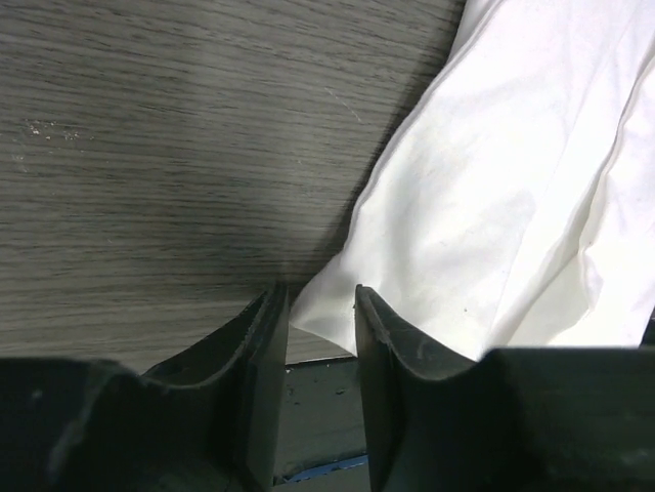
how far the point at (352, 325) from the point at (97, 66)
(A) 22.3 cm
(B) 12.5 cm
B

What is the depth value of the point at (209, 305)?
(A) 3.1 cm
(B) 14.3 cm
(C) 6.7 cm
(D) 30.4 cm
B

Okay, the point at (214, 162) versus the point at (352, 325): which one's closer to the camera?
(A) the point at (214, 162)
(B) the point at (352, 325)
A

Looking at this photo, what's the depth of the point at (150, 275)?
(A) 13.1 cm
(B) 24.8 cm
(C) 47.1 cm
A

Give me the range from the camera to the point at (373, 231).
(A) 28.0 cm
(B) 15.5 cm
B

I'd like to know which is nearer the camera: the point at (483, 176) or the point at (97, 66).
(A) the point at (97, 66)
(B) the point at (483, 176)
A

